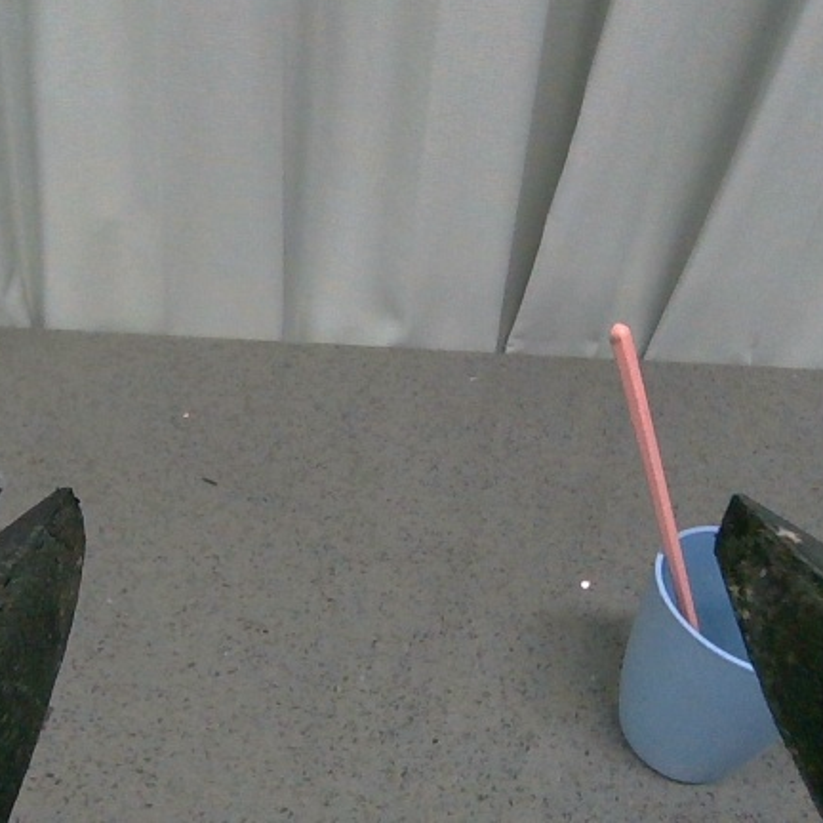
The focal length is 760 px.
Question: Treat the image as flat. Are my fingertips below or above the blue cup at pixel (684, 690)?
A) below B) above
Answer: B

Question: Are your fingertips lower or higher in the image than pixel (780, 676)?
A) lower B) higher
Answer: B

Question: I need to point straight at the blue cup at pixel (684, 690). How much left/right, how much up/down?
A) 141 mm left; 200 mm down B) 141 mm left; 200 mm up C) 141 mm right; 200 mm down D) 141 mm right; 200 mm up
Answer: C

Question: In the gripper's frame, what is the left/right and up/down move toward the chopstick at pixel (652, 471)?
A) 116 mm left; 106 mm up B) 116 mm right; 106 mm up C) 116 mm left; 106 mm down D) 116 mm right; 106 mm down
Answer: D

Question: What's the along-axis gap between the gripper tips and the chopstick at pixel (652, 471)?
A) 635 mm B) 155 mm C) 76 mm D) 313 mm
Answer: B

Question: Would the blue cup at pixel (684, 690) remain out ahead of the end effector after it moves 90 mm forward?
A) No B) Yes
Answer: B

